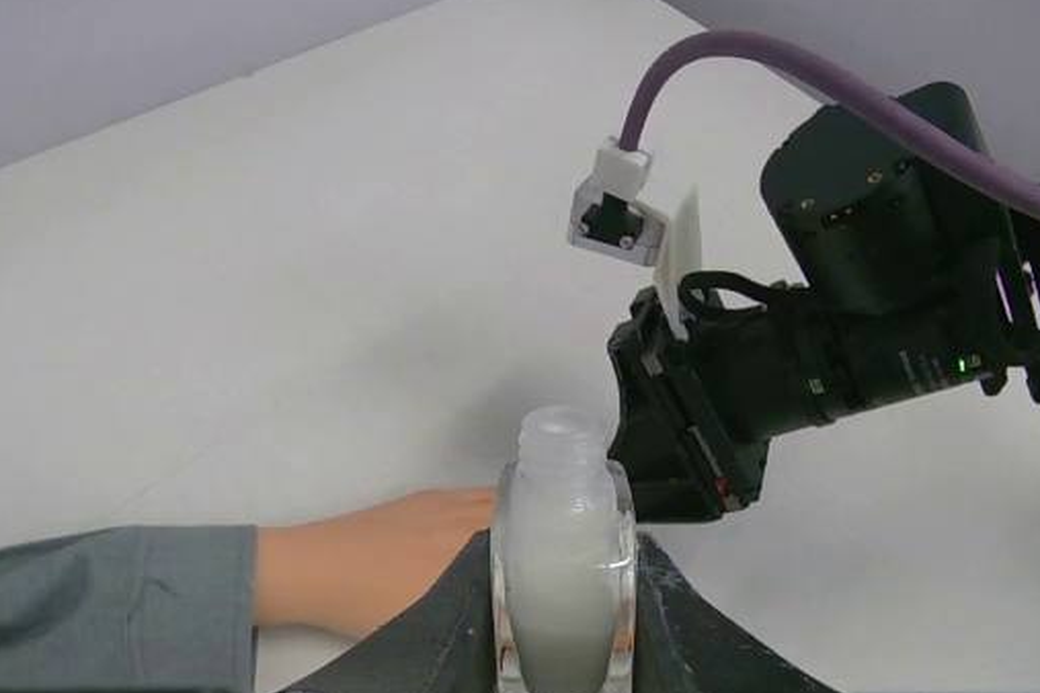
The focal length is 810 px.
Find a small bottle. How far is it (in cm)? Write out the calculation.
Position in the image: (563, 521)
Edge pixels: (493, 569), (634, 569)
Apparent size = 634 - 493 = 141 px
True size ≈ 2.1 cm
Depth = focal length * true size / apparent size = 810 * 2.1 / 141 = 12.1 cm
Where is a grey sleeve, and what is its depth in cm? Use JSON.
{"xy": [130, 607], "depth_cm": 33.1}
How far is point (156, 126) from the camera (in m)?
0.559
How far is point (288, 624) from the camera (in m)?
0.391
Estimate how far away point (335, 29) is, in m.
0.647
